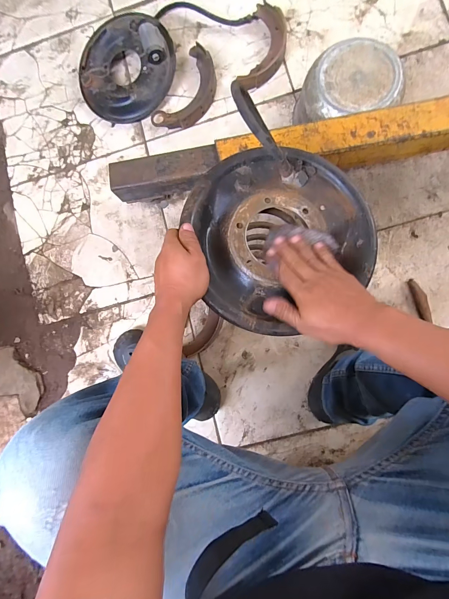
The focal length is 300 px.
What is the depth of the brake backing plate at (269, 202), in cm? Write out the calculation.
Edges: (179, 222), (375, 223)
True size parallel to the image plane ≈ 27.2 cm
Size in the image = √((375 - 179)² + (223 - 222)²) = 196 px
Distance = focal length × true size / size in the image = 300 × 27.2 / 196 = 41.6 cm
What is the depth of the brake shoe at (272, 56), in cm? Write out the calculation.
Edges: (272, 5), (249, 90)
True size parallel to the image plane ≈ 22.3 cm
Size in the image = √((272 - 249)² + (90 - 5)²) = 88 px
Distance = focal length × true size / size in the image = 300 × 22.3 / 88 = 76.0 cm
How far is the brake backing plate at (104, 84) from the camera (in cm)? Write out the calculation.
Edges: (127, 12), (127, 124)
True size parallel to the image plane ≈ 29.3 cm
Size in the image = 124 - 12 = 112 px
Distance = focal length × true size / size in the image = 300 × 29.3 / 112 = 78.5 cm
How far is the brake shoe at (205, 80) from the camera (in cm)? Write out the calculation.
Edges: (203, 47), (157, 127)
True size parallel to the image plane ≈ 24.2 cm
Size in the image = √((203 - 157)² + (127 - 47)²) = 92 px
Distance = focal length × true size / size in the image = 300 × 24.2 / 92 = 78.9 cm
